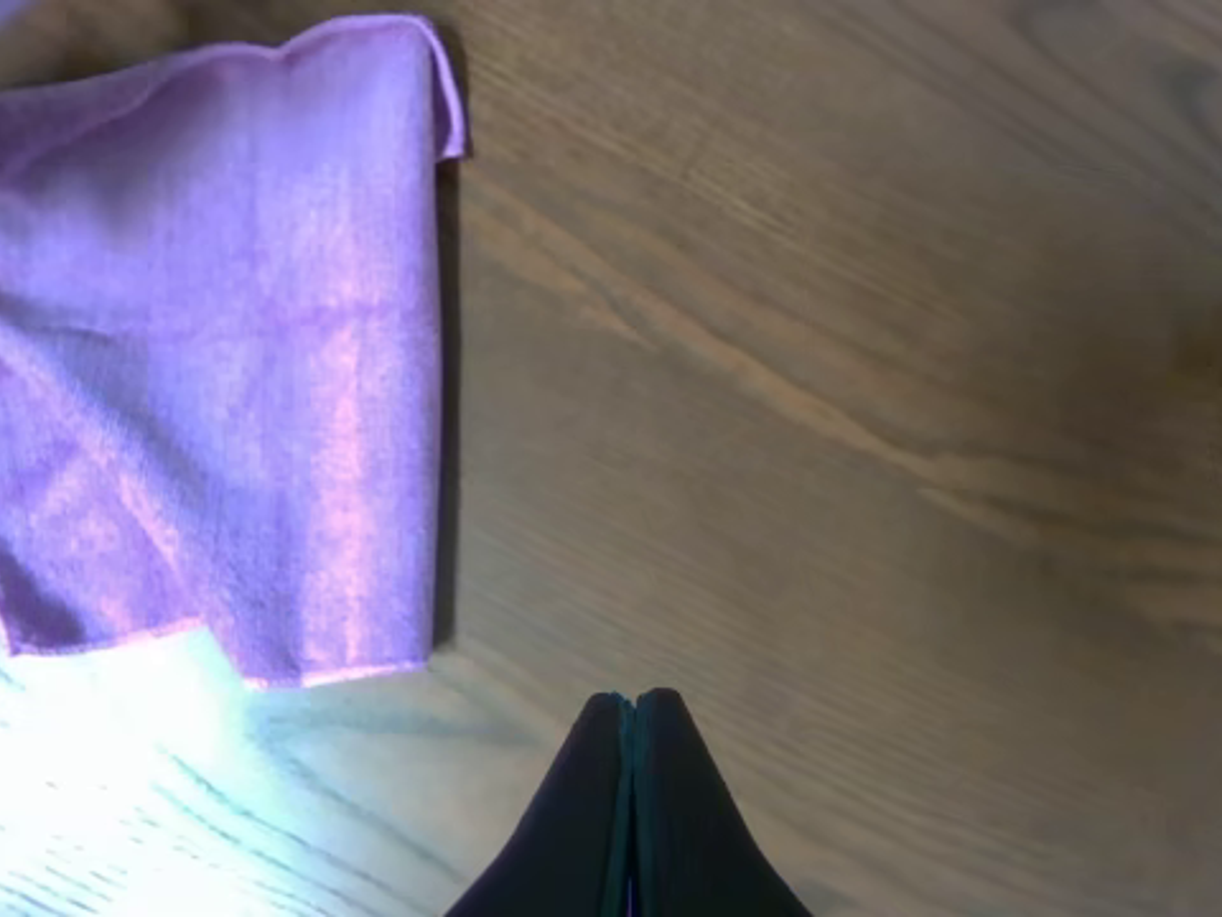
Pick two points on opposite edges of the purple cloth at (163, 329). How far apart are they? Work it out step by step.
Real size ≈ 26.1 cm
Opposite edges: (144, 635), (181, 53)
Apparent size = √((181 − 144)² + (635 − 53)²) = 583 px
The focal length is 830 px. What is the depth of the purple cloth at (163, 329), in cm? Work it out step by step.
Depth = focal length × real size ÷ apparent size = 830 × 26.1 ÷ 583 = 37.2 cm
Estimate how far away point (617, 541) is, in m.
0.372
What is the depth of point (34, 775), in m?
0.335
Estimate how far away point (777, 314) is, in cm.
39.3
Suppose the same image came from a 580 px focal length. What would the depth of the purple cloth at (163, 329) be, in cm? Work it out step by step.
Depth = focal length × real size ÷ apparent size = 580 × 26.1 ÷ 583 = 26.0 cm
